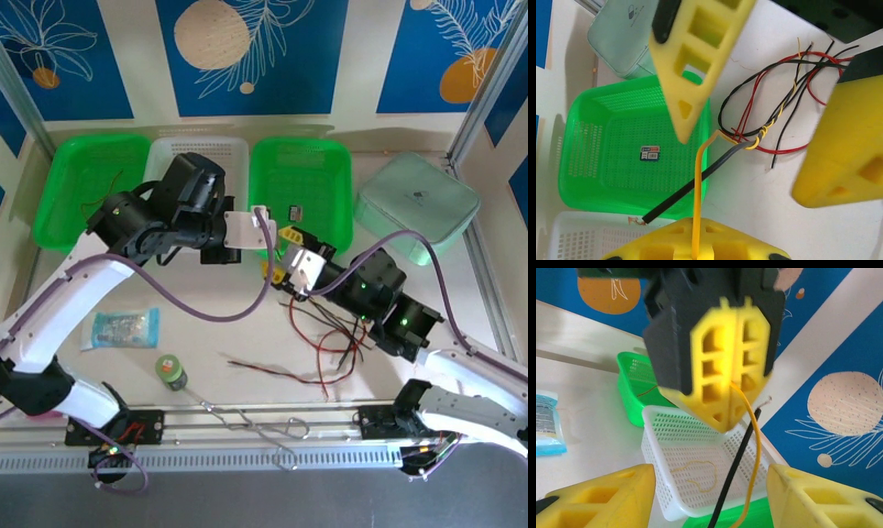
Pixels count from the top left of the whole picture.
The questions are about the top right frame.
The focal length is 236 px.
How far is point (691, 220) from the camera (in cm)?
8.7
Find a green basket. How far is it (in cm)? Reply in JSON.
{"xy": [584, 155], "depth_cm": 57.5}
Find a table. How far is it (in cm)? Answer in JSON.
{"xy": [763, 197], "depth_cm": 40.3}
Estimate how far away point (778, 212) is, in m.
0.388
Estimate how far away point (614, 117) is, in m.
0.609
